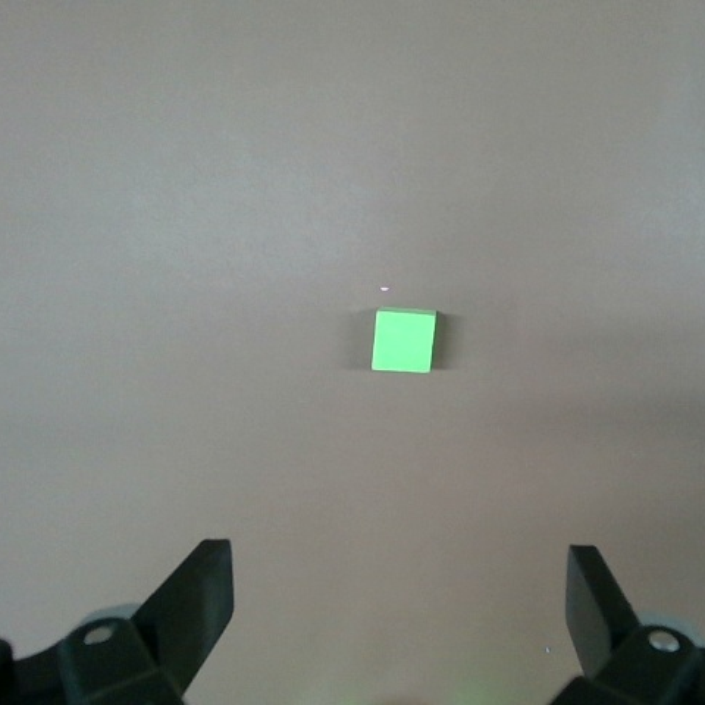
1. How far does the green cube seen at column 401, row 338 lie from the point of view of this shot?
About 57.9 cm
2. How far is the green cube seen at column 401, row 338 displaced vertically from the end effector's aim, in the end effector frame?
Up 4.6 cm
